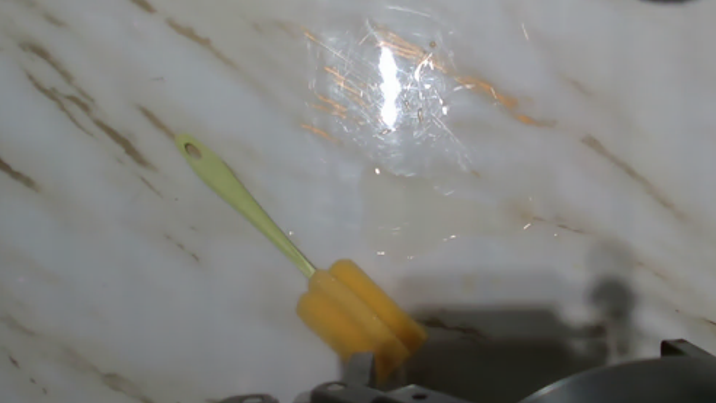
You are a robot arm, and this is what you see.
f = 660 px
distance camera the spot at (595, 205)
(in cm) Tell me briefly. Close to 42cm.
What's the distance to the spot at (483, 159) from the camera position? (in cm) Tell me briefly. 42cm.
Say how far the spot at (483, 159) is from the spot at (617, 233). (in cm) Answer in a sentence. I get 10cm.
Depth to the spot at (63, 175), please. (in cm) Answer in a sentence. The camera is 44cm from the spot at (63, 175).
Does the spot at (609, 326) sit beyond the 25cm mark from the camera? yes
Please verify whether the lens is less than 100cm from the spot at (617, 233). yes
Need depth of the spot at (182, 310) from the camera. (in cm) Tell me briefly. Depth: 44cm.
